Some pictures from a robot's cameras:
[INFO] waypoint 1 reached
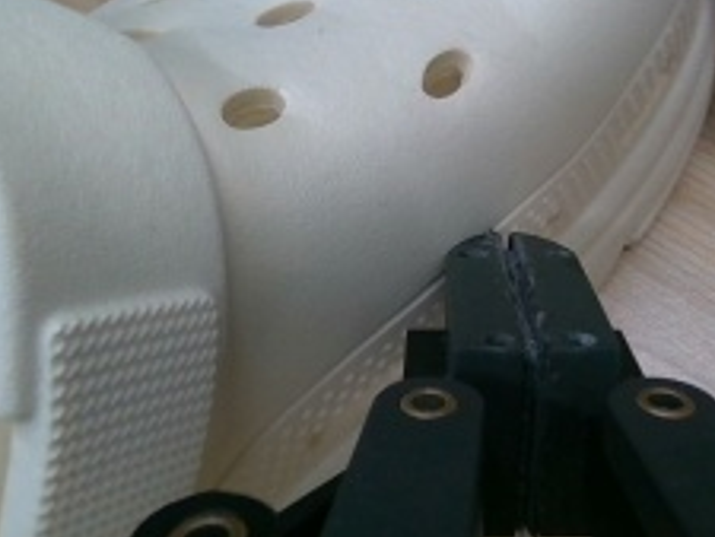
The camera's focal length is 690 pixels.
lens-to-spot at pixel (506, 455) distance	7.8 cm
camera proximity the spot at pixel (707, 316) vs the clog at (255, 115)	The clog at (255, 115)
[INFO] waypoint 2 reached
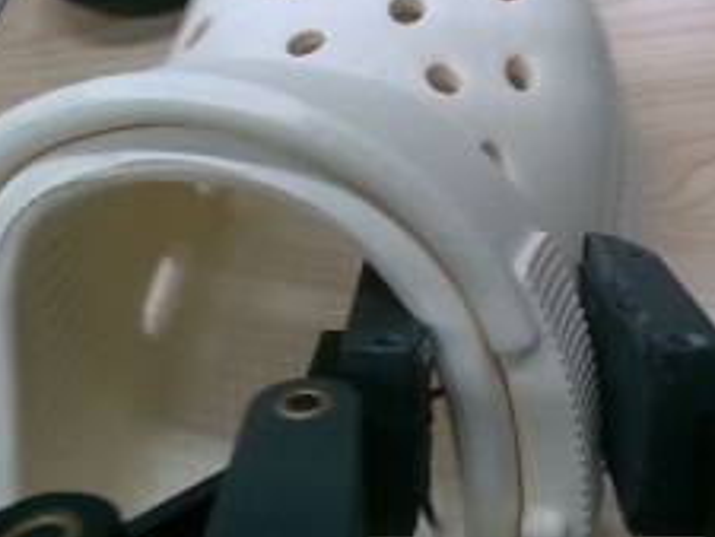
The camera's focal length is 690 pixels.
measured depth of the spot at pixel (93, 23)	26.8 cm
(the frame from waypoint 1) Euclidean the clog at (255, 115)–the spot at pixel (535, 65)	4.3 cm
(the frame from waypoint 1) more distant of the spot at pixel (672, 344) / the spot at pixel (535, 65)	The spot at pixel (672, 344)
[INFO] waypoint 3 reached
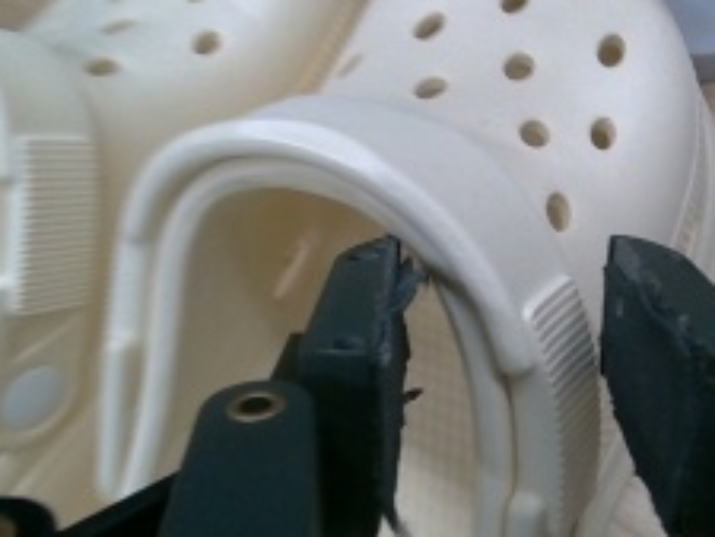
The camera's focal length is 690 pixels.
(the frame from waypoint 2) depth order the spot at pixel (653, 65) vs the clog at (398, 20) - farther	The spot at pixel (653, 65)
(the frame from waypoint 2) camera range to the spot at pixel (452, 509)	14.5 cm
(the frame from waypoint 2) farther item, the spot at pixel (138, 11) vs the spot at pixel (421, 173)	The spot at pixel (138, 11)
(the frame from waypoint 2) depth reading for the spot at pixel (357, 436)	6.7 cm
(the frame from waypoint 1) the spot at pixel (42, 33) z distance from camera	7.2 cm
